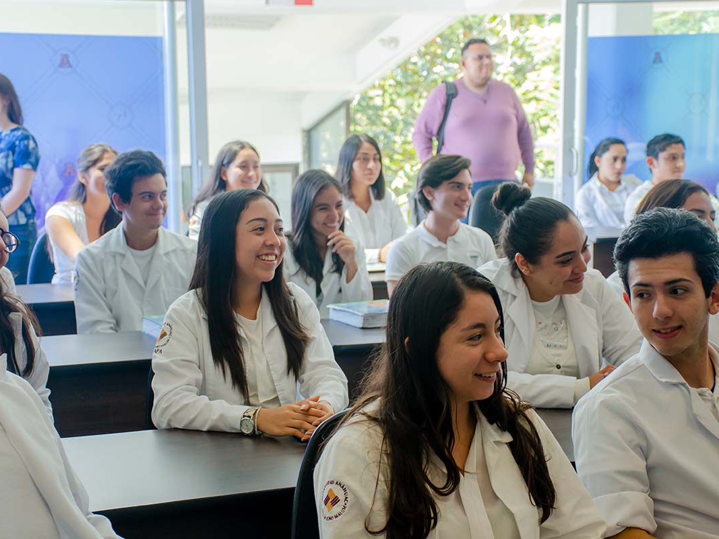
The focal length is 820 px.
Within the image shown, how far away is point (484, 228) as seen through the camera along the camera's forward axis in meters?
4.43

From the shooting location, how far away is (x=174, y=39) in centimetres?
545

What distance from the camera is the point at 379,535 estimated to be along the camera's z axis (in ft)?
4.39

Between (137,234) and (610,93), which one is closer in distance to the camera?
(137,234)

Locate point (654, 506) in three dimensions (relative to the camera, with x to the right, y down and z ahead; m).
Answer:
(0.58, 0.47, 1.62)

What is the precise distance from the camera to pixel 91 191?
4.66 meters

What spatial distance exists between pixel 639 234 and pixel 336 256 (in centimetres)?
224

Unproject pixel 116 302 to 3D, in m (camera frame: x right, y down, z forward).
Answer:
(-1.03, 0.14, 3.50)

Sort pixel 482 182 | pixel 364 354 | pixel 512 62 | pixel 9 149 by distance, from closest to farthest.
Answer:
pixel 364 354, pixel 9 149, pixel 482 182, pixel 512 62

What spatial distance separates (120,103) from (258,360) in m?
3.59

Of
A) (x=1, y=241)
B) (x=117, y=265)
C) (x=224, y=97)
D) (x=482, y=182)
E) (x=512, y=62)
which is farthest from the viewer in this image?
(x=224, y=97)

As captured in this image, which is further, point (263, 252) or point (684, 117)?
point (684, 117)

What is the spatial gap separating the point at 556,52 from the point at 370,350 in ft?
29.1

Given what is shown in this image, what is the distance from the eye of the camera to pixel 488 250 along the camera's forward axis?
161 inches

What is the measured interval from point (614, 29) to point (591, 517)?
553cm

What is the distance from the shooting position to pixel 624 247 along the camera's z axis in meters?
1.72

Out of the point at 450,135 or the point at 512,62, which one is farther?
the point at 512,62

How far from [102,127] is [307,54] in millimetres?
6649

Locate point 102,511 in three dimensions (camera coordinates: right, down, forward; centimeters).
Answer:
(-47, 44, 151)

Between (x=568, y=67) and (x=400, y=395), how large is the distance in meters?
5.06

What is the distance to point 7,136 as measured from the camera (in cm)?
497

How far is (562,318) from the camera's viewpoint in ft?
8.44

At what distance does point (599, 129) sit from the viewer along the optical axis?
628 centimetres
